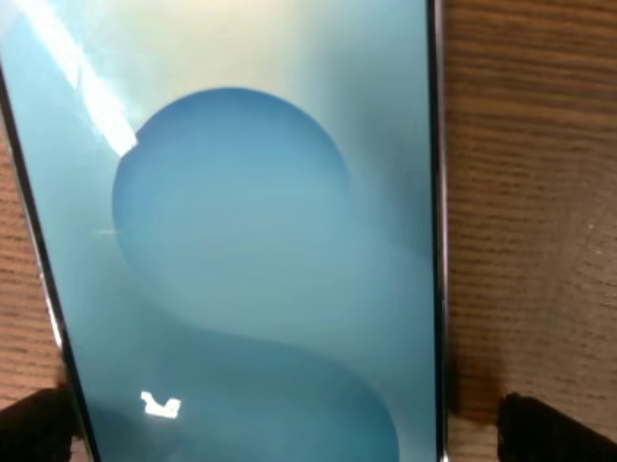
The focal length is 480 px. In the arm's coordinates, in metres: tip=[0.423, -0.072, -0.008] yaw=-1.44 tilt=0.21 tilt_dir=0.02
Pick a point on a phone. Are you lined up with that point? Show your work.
Phone: pixel (220, 110)
Going straight down, the gripper lands at: (289, 409)
Offset right in the image ≈ -0.012 m
Offset up in the image ≈ 0.060 m
Image right, in the arm's axes = (cos(yaw), sin(yaw)) = (cos(-1.44), sin(-1.44)) = (0.130, -0.991)
Image up, in the arm's axes = (-sin(yaw), cos(yaw)) = (0.991, 0.130)
Move = offset right × image right + offset up × image up = -0.012 × (0.130, -0.991) + 0.060 × (0.991, 0.130) = (0.058, 0.020) m
Goal = tip + move = (0.423, -0.072) + (0.058, 0.020) = (0.481, -0.052) m
Distance to move = √(0.058² + 0.020²) = 0.061 m
Lined up (within 0.02 m)? 0.061 ≥ 0.02, so no
